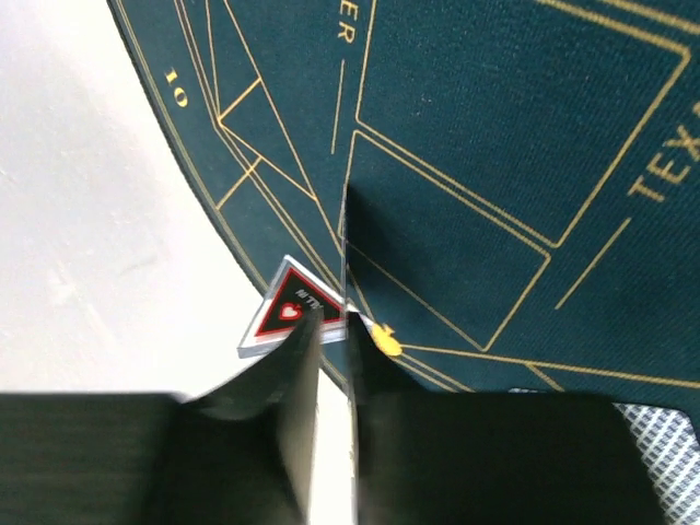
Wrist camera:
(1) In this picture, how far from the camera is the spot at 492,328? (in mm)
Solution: roughly 169 millimetres
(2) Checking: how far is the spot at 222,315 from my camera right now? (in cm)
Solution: roughly 35 centimetres
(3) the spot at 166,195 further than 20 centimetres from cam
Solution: yep
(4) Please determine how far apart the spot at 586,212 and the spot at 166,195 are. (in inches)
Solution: roughly 12 inches
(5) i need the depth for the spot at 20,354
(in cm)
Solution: roughly 27 centimetres
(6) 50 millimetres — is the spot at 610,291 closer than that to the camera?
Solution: nope
